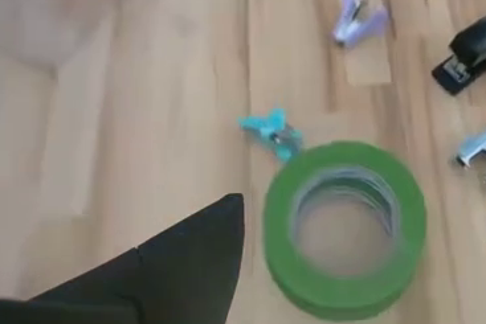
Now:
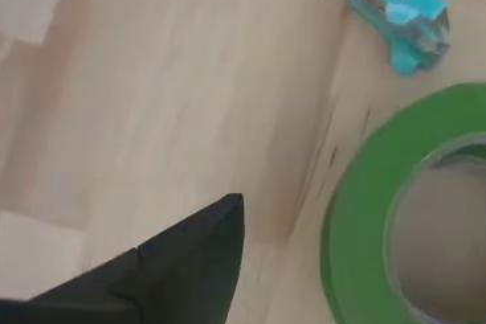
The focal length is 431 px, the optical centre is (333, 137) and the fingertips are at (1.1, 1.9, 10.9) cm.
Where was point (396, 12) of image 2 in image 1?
[264, 132]
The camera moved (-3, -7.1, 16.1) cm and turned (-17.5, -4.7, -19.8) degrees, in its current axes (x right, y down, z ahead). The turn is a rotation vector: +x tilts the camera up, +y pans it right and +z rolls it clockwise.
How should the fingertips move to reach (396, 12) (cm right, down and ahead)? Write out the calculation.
Match in image 1: (264, 132)
Lens distortion: small
Corrected for the turn = (264, 132) rotated by (17.5, 4.7, 19.8) degrees = (326, -20)
Disparity in x = 326 − 396 = -70 px
Pixels from centre = 326 − 333 = -7 px
Depth = (focal length × move right − pixels from centre × move ahead) ÷ disparity = (431 × (-3) − (-7) × 16.1) ÷ (-70) = (-1293 − (-112.7)) ÷ (-70) = -1180.3 ÷ (-70) = 16.9 cm
Right of the camera = (x − centre x) × depth ÷ focal length = (396 − 333) × 16.9 ÷ 431 = 2.5 cm
Down from the camera = (y − centre y) × depth ÷ focal length = (12 − 137) × 16.9 ÷ 431 = -4.9 cm
From the fingertips = (right, down, depth) − fingertips = (2.5, -4.9, 16.9) − (1.1, 1.9, 10.9) = (1.4, -6.8, 6.0) cm
If I closed now, would that point be between the fingertips? no
